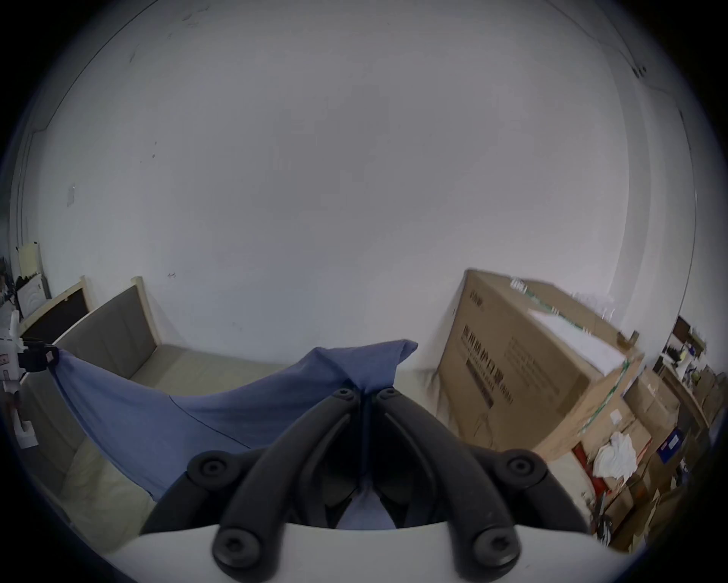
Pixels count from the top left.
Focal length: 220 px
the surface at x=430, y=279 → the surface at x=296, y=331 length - 57.0 centimeters.
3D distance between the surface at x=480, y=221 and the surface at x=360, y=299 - 54.1 centimeters.
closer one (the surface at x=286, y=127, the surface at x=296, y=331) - The surface at x=286, y=127.
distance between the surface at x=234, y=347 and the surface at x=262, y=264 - 45.1 centimeters.
